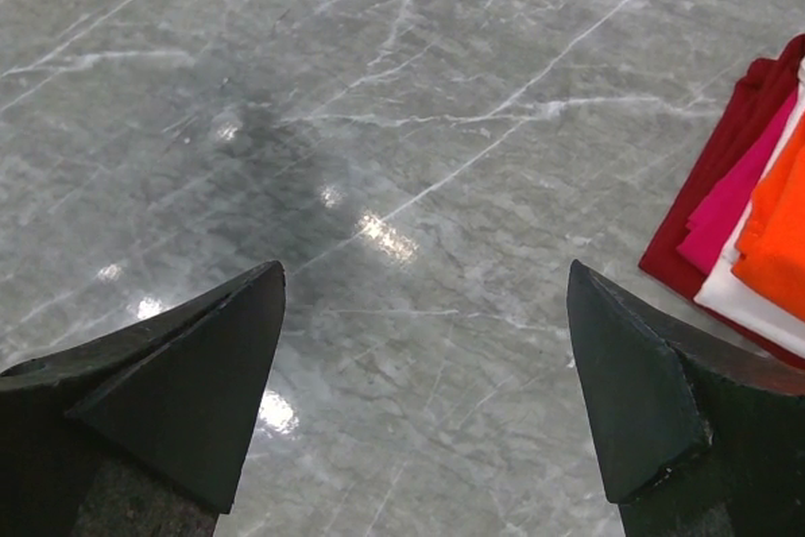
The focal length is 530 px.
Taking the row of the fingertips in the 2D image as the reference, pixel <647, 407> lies below it.
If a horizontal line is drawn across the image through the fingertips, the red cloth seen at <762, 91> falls above it.
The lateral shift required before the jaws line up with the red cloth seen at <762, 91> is 9 in right.
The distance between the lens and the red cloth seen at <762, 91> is 15 in.
